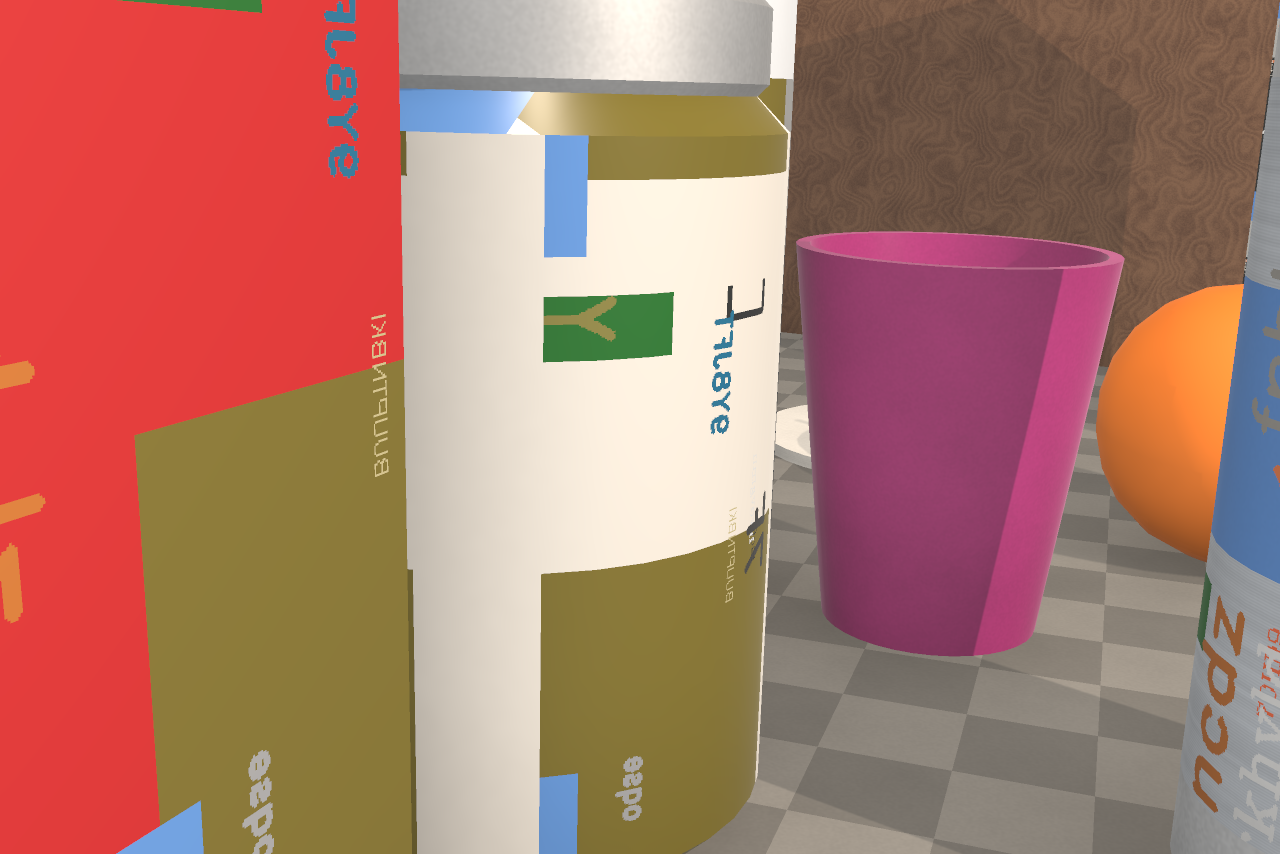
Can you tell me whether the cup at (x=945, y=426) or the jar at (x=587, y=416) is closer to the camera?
The jar, it seems.

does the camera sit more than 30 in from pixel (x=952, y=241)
No

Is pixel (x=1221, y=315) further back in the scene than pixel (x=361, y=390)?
Yes

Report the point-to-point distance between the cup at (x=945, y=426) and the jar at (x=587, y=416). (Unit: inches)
4.8 in or so.

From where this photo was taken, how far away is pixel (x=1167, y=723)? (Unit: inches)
It's about 10.7 in away.

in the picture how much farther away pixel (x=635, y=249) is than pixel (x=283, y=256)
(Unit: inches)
Approximately 2.1 in.

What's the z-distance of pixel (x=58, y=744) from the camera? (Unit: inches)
Looks like 4.3 in.

